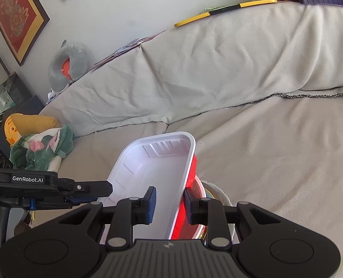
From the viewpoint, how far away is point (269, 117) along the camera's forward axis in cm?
38.8

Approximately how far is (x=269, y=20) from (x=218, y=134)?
1.184 ft

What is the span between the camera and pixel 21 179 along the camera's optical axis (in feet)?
0.401

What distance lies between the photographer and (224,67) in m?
0.476

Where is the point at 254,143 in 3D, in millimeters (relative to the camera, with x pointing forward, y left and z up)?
(354, -182, -7)

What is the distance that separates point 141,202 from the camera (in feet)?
0.315

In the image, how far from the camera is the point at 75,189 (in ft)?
0.526

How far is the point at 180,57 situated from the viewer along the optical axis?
20.03 inches

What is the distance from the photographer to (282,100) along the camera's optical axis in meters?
0.412

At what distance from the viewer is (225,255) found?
0.157 feet

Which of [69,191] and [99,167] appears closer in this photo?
[69,191]

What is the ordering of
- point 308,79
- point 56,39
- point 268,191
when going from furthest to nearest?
point 56,39, point 308,79, point 268,191

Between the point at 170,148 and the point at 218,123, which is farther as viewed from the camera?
the point at 218,123

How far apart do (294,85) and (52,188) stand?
0.587 meters

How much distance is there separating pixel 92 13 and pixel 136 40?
32.7 cm

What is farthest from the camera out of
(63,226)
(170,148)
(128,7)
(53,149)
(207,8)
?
(53,149)

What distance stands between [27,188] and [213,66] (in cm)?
52.4

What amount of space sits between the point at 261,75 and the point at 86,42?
2.999ft

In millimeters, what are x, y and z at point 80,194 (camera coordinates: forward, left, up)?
(165, 99, -59)

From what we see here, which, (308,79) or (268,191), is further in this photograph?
(308,79)

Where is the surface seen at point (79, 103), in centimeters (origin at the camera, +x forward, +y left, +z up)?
(81.2, 47.9, 19.0)

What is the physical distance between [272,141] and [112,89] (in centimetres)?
62.1

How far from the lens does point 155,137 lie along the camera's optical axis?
0.206m
